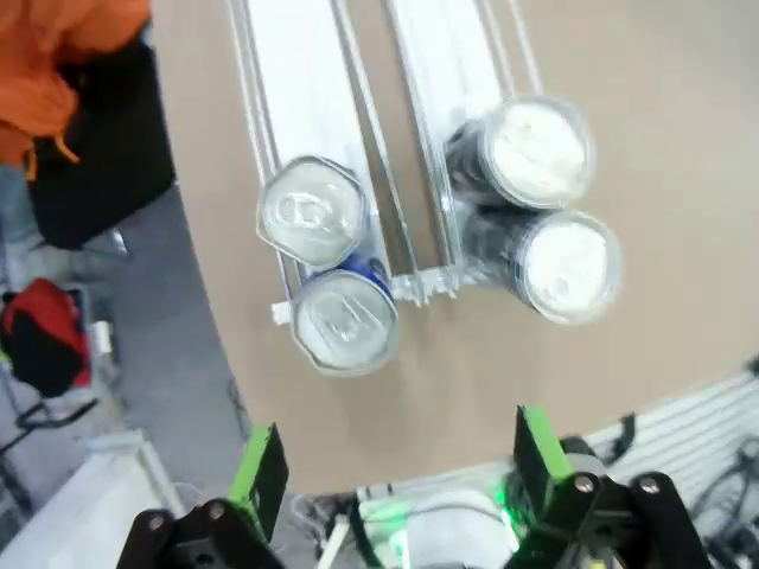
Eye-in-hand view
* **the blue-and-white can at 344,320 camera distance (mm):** 204
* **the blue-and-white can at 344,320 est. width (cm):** 5.0
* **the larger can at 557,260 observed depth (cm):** 19.6
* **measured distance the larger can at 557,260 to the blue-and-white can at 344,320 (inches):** 4.2
